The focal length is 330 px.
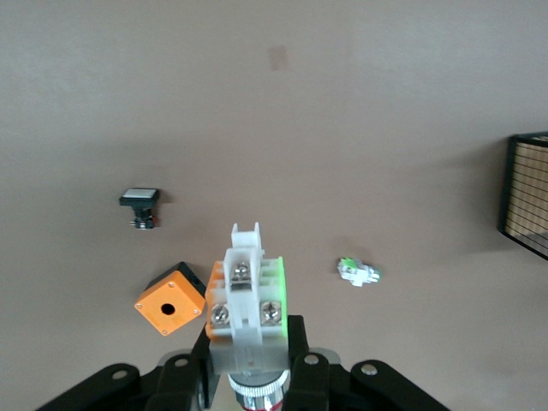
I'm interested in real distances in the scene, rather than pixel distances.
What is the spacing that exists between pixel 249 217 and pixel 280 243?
67mm

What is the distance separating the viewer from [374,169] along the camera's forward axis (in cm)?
50.6

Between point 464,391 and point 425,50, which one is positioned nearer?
point 425,50

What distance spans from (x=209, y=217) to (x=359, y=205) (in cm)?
23.8

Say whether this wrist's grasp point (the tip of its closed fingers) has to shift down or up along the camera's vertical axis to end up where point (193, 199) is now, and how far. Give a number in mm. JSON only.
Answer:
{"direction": "up", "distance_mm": 77}

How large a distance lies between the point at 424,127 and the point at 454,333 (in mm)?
389

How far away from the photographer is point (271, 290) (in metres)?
0.128

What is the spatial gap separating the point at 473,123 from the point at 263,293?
0.491 m

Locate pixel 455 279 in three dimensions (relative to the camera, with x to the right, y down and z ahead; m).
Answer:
(0.310, 0.122, 0.572)

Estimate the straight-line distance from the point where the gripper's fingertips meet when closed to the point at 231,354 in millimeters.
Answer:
39

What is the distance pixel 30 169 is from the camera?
49.4 centimetres

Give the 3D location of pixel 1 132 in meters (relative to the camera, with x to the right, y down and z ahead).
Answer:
(-0.398, -0.111, 0.475)

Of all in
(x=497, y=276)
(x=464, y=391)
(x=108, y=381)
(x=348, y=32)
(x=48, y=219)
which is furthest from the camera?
(x=464, y=391)

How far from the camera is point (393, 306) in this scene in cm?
58.8

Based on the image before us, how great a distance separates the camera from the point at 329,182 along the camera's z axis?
0.511 meters

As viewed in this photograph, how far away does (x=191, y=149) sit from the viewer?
0.490 metres

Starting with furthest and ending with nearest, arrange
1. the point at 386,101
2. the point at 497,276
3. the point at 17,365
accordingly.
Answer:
the point at 17,365
the point at 497,276
the point at 386,101

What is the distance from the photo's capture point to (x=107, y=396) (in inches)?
3.86

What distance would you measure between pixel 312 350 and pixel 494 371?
71.0 centimetres

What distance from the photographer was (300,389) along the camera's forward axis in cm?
9.6

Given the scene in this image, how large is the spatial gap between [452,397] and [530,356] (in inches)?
6.58

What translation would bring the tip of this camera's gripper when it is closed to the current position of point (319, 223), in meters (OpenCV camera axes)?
(0.079, -0.040, 0.368)

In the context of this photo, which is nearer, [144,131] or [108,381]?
[108,381]

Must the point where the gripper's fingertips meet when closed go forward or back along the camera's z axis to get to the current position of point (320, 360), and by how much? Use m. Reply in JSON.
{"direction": "back", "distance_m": 0.048}

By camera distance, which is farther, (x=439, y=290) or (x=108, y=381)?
(x=439, y=290)

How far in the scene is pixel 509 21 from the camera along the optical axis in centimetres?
44.2

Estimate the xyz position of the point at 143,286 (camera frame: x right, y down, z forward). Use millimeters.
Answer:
(-228, 132, 564)
